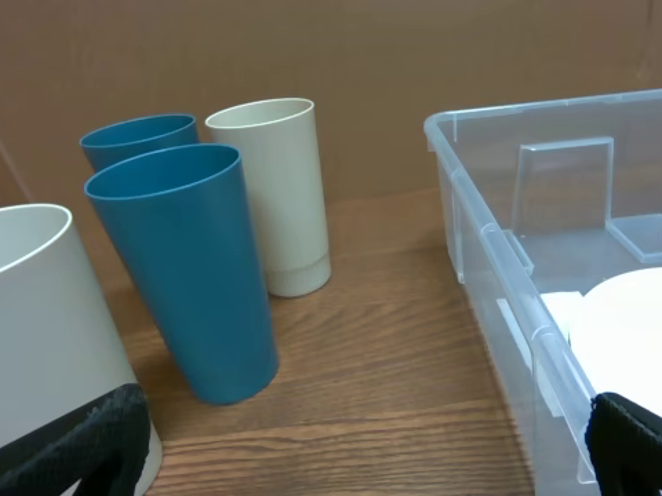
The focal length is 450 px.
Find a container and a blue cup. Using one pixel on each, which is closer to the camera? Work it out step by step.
Container: at (586, 200), depth ≈ 46.3 cm
Blue cup: at (170, 199), depth ≈ 23.2 cm
Depths: 23.2 < 46.3
Closer to the camera: blue cup
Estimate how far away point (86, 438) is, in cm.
7.4
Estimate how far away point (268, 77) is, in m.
0.540
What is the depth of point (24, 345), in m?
0.187
